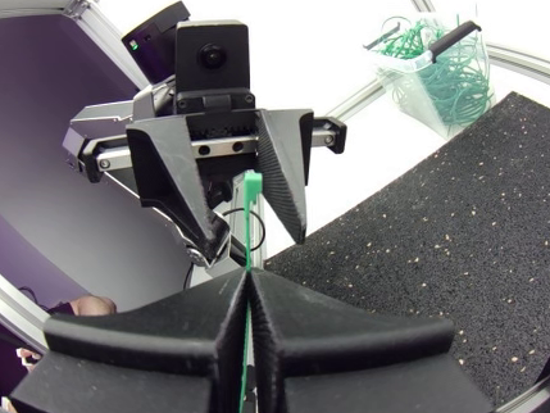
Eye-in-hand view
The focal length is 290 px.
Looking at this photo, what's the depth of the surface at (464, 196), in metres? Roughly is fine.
around 0.34 metres
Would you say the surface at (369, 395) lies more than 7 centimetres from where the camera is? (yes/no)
no
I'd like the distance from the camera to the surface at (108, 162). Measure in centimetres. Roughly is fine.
around 15 centimetres
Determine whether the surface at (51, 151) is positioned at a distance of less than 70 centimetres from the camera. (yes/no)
no
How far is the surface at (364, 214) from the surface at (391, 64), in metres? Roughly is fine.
around 0.25 metres
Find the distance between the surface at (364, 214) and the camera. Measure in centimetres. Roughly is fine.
around 46 centimetres
